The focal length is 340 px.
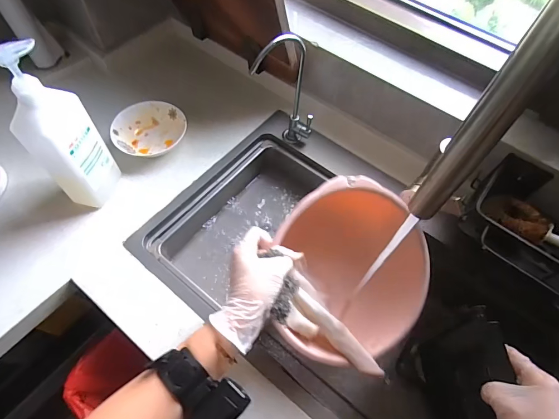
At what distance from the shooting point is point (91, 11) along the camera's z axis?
71.9cm

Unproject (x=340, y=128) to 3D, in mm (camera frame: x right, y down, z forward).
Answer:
(127, -167, 713)

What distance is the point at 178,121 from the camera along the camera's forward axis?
710mm

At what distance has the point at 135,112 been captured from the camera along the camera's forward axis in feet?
2.355

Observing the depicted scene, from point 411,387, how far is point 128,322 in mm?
515

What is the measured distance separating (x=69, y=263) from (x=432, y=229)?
64.2cm

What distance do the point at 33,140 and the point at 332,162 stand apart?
51.7cm

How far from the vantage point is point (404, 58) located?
0.631 metres

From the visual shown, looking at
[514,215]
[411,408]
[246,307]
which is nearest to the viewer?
[246,307]

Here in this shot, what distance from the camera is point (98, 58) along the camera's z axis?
31.26 inches

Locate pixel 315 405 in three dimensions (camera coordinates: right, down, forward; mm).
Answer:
(51, 282, 495)

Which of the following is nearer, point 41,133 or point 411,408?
point 41,133

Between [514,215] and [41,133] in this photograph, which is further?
[514,215]

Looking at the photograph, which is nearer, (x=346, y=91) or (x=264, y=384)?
(x=264, y=384)

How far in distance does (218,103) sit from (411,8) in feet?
1.495

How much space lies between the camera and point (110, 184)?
0.638m

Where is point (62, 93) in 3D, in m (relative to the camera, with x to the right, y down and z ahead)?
(-0.310, -0.166, 0.493)

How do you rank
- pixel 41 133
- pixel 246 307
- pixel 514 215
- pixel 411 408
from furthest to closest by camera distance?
pixel 411 408
pixel 514 215
pixel 41 133
pixel 246 307

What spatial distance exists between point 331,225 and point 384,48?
34.9 cm

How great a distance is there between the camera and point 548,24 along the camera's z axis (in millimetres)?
221

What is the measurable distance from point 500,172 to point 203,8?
635 millimetres

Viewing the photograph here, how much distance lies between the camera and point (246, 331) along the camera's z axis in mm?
364

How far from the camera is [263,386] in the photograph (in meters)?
0.498
